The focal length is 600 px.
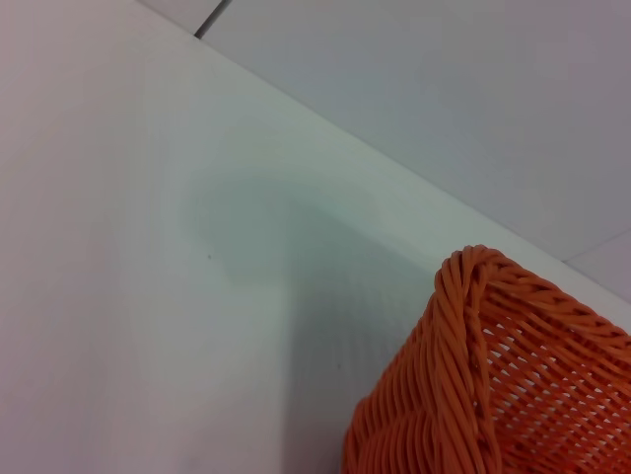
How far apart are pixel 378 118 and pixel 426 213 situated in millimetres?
85

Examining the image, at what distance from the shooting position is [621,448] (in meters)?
0.313

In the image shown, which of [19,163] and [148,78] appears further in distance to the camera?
[148,78]

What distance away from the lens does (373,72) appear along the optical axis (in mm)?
391

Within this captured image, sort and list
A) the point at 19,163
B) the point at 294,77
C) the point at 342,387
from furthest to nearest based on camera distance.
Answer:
the point at 294,77
the point at 342,387
the point at 19,163

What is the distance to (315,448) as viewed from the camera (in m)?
0.277

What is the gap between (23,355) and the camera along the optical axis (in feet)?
0.696

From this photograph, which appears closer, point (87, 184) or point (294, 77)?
point (87, 184)

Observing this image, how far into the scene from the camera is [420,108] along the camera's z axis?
1.375 feet

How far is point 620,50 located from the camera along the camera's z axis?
374 millimetres

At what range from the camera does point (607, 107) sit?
41.4 cm

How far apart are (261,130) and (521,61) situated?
169mm

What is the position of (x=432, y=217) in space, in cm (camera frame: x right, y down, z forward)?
(9.5, -1.7, 46.5)

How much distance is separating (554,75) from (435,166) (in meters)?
0.111

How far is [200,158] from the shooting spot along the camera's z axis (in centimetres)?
32.0

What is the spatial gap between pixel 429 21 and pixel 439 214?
0.164 m

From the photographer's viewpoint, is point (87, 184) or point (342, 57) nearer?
point (87, 184)

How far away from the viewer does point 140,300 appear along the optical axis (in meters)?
0.254

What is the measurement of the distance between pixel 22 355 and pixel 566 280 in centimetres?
49.1

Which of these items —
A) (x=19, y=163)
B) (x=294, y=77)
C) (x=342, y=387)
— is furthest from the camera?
(x=294, y=77)

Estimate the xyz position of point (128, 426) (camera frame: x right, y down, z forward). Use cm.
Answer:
(-6.7, 6.9, 22.5)

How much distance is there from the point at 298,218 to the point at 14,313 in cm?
17.2

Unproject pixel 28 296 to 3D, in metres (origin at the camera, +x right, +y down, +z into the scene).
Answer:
(-0.103, 0.021, 0.223)
